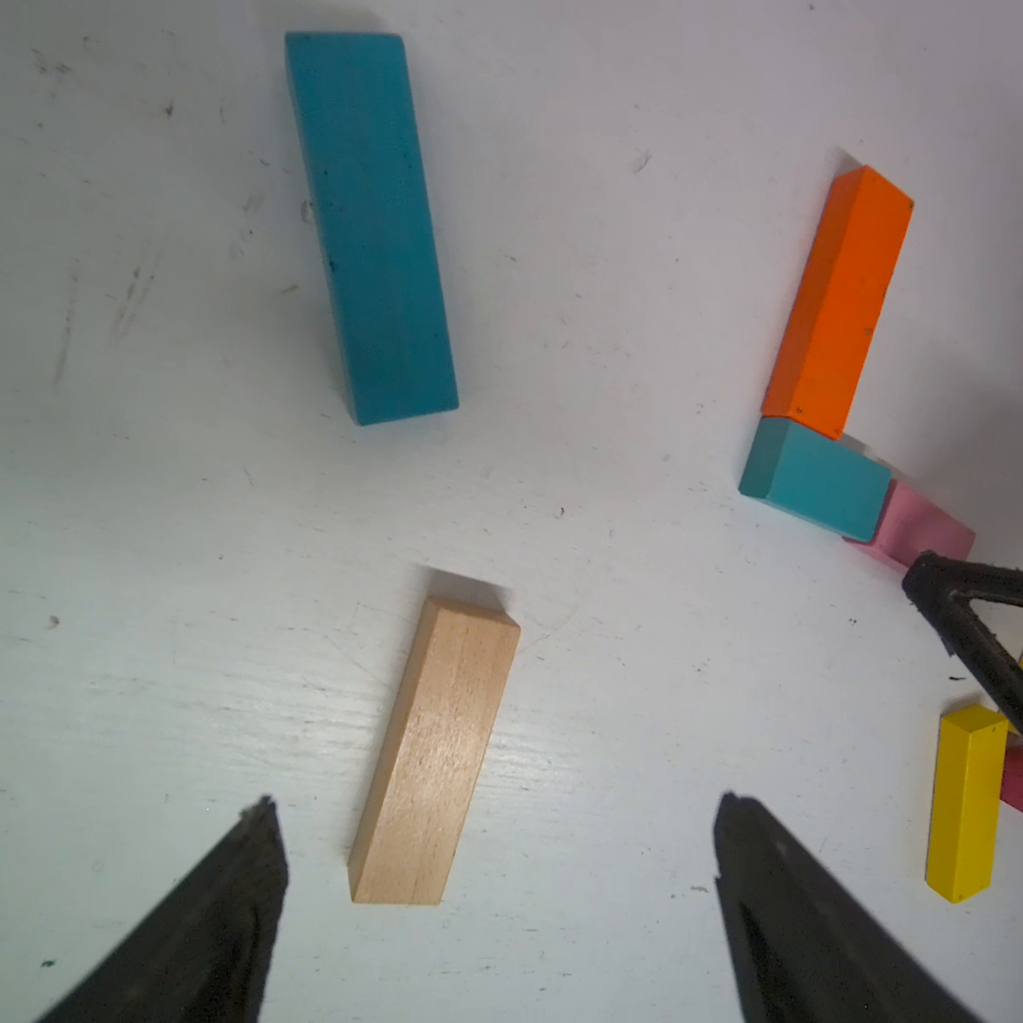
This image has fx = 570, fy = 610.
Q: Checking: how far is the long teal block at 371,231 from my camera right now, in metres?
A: 0.148 m
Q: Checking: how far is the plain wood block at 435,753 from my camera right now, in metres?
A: 0.175 m
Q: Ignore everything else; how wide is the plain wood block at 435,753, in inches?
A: 1.2 in
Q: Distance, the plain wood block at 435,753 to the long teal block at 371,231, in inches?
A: 5.5 in
